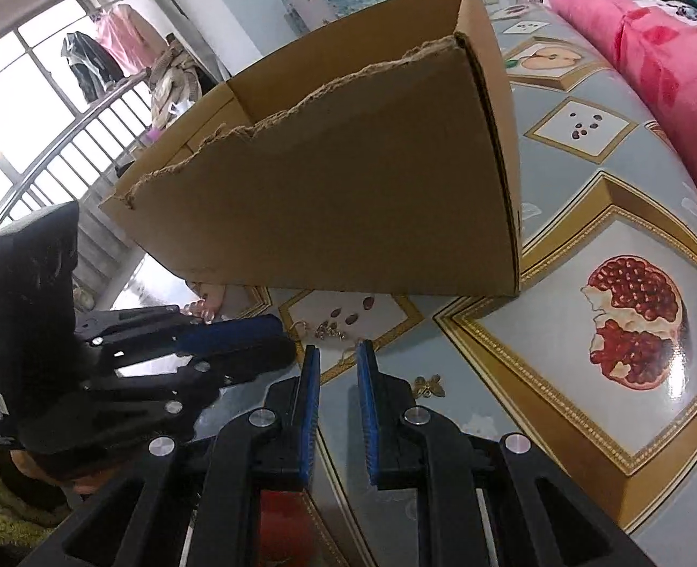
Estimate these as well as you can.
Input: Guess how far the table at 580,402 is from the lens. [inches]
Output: 3.8 in
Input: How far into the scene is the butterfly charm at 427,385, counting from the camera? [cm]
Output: 13.6 cm
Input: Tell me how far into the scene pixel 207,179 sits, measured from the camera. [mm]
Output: 136 mm
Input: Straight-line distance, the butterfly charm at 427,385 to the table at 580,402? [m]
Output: 0.067 m
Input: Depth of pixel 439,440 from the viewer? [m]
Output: 0.073 m
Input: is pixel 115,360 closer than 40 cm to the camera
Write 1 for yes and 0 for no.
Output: 1
